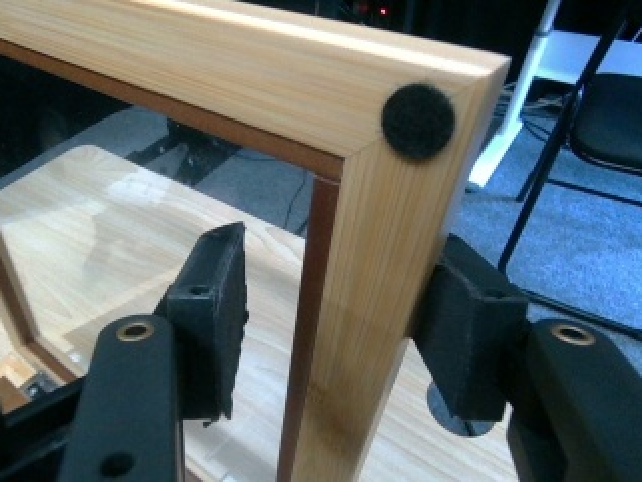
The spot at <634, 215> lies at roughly 137.5 cm from the camera.
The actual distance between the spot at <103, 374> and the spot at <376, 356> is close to 5.1 cm.
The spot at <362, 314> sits 8.4 cm from the camera.
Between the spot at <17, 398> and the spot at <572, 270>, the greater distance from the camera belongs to the spot at <572, 270>.
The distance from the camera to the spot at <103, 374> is 5.8 cm.
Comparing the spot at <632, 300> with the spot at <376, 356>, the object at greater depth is the spot at <632, 300>.
